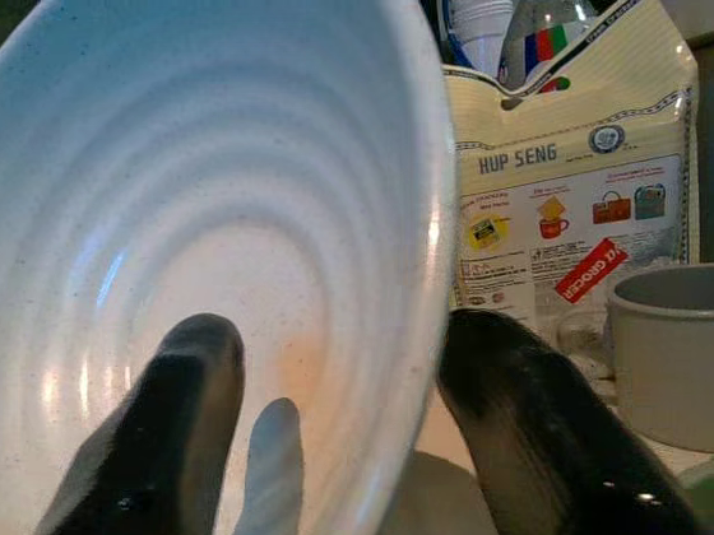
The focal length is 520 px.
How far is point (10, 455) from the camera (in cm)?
15.7
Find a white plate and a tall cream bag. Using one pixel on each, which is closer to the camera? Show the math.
White plate: pixel (154, 162), depth: about 15.6 cm
Tall cream bag: pixel (579, 159), depth: about 30.6 cm
Compare the depths: 15.6 < 30.6
Answer: white plate
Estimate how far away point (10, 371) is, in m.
0.163
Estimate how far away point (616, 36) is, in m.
0.317
